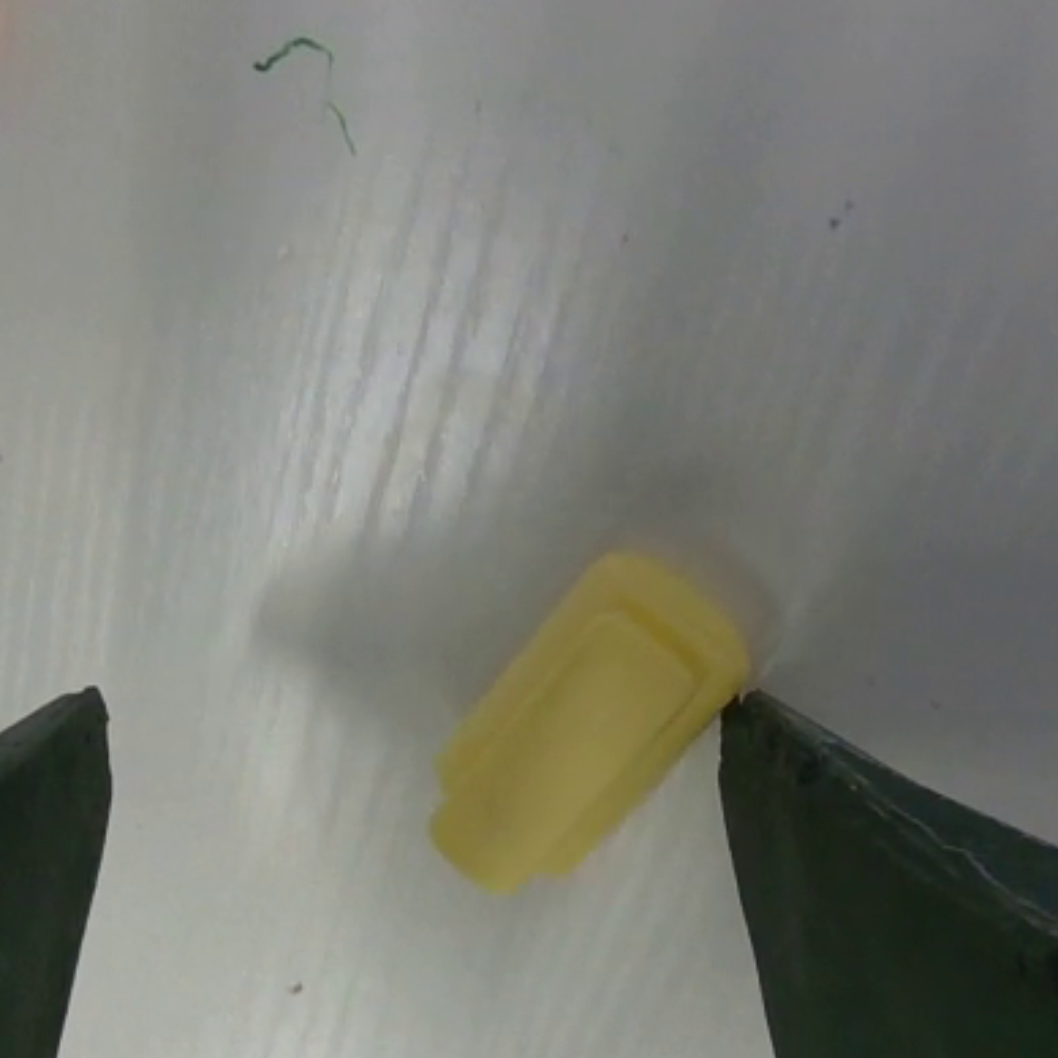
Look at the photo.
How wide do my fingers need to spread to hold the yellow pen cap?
For the yellow pen cap, the width is 1.0 inches.
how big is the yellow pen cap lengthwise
Along its longest axis, the yellow pen cap measures 1.9 inches.
